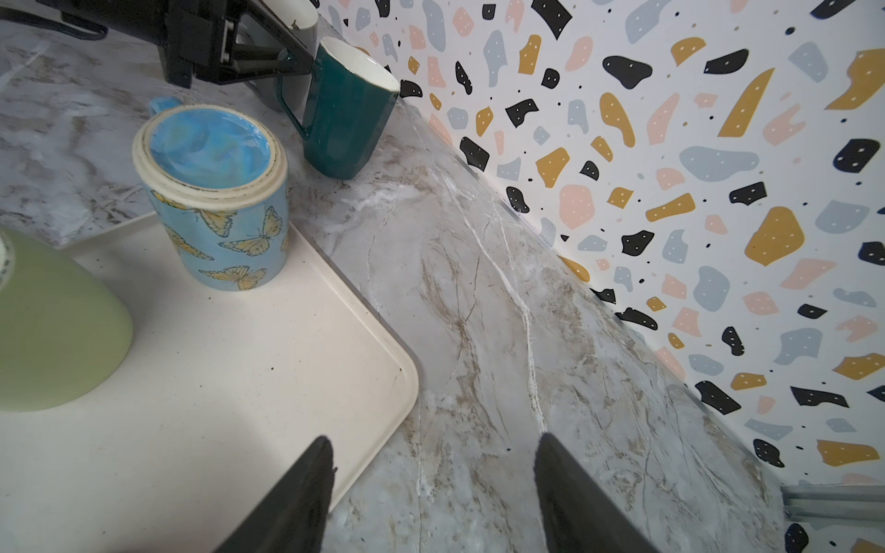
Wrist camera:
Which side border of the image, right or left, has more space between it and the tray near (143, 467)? right
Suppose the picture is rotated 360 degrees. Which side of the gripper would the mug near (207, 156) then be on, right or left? left
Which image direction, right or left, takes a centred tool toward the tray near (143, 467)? left
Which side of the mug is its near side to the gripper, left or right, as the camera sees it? right
